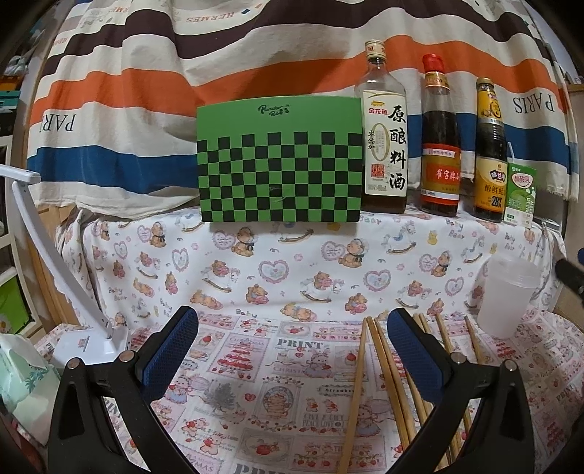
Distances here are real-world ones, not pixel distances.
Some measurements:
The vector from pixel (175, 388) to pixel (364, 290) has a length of 25 cm.
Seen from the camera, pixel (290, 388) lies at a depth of 18 cm.
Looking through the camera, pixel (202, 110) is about 20 cm away.
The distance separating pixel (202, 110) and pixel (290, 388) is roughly 30 cm.
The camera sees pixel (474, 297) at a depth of 26 cm.
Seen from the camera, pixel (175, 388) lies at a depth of 17 cm.
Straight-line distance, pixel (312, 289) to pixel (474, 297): 27 cm.
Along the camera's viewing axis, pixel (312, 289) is 28 cm out.
